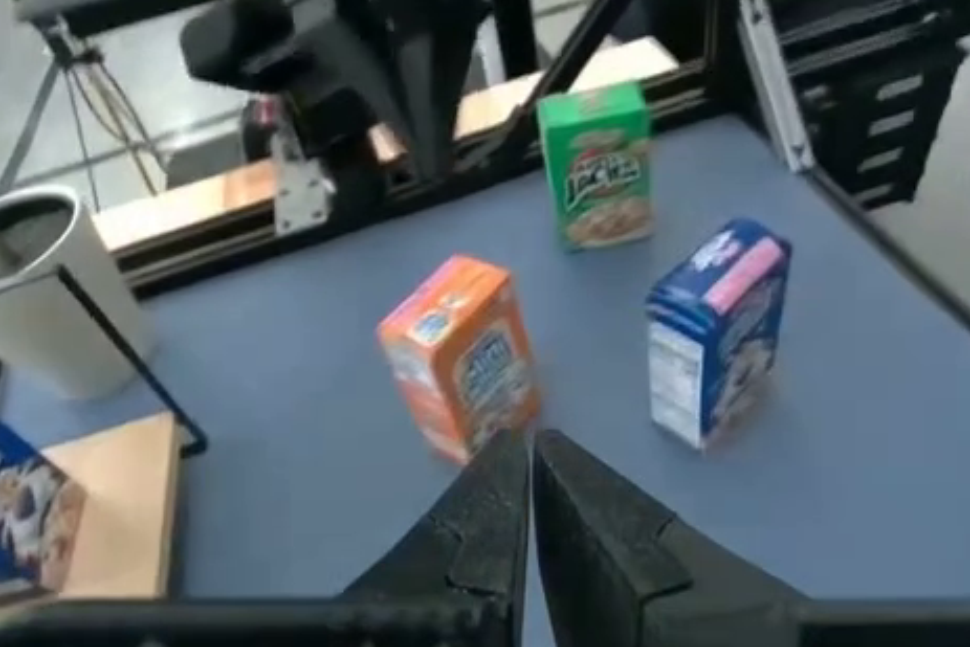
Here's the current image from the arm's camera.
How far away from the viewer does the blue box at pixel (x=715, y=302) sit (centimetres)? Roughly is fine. 33 centimetres
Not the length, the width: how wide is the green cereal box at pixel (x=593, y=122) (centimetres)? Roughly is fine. 7 centimetres
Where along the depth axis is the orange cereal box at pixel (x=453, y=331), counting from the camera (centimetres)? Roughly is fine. 36 centimetres
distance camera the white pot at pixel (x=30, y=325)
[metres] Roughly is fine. 0.47 metres
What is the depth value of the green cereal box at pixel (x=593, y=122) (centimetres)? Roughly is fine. 47 centimetres
